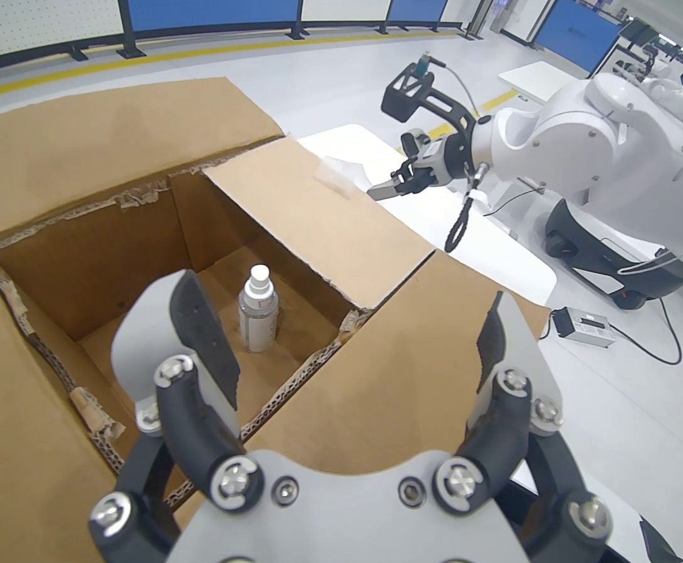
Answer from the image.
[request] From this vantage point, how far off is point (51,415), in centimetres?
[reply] The camera is 15.9 centimetres from point (51,415).
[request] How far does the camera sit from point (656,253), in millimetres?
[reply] Its depth is about 1250 millimetres.
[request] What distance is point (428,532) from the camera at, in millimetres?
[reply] Depth: 52 millimetres.
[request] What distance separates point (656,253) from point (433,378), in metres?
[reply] Close to 1.728 metres.
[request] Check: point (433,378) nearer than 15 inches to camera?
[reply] yes
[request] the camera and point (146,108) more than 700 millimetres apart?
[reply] no
